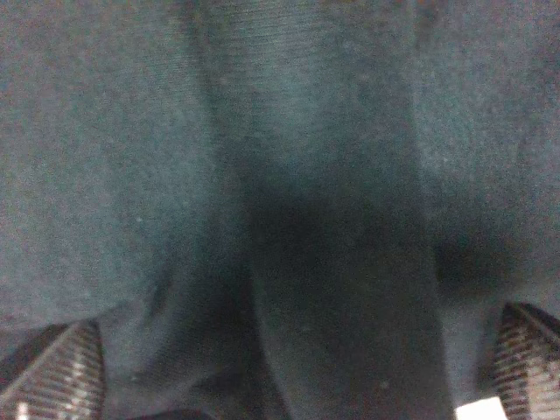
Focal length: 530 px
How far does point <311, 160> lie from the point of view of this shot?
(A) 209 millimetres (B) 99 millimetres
(B)

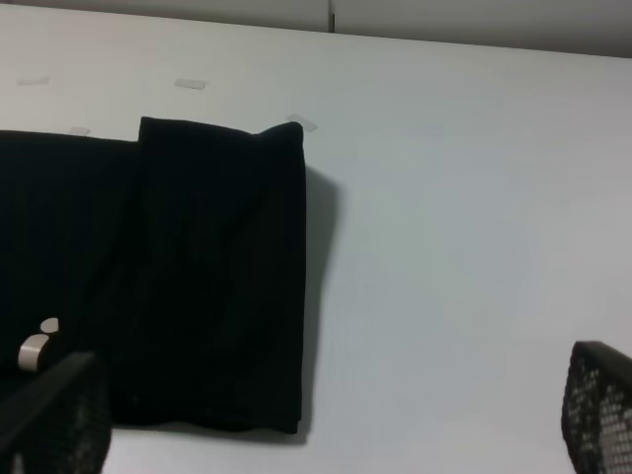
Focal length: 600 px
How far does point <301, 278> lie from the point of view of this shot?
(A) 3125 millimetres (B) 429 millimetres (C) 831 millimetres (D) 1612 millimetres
(B)

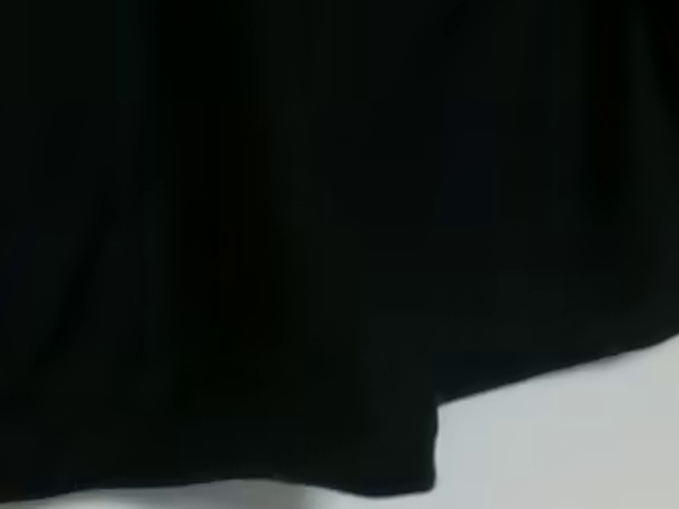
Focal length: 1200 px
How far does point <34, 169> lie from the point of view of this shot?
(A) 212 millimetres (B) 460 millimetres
(A)

